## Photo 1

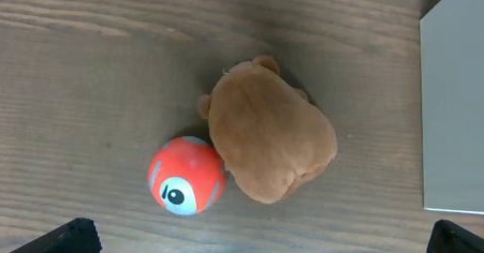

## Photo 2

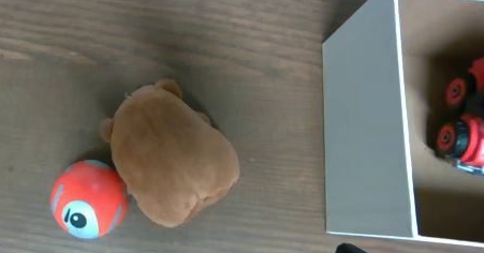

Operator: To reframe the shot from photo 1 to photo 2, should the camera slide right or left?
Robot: right
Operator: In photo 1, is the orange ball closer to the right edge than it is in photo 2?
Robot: yes
